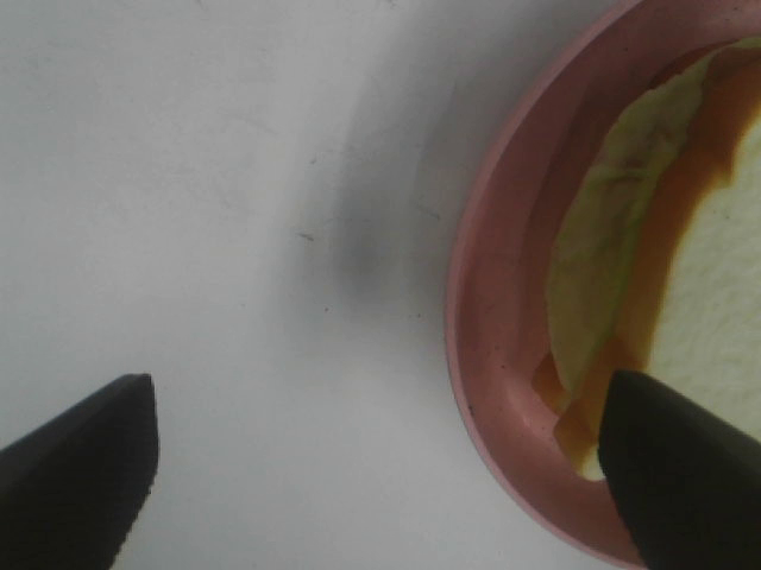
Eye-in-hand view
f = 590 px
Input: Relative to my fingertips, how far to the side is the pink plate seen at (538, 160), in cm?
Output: Around 5.6 centimeters to the right.
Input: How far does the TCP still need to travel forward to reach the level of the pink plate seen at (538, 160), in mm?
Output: The pink plate seen at (538, 160) is 99 millimeters ahead.
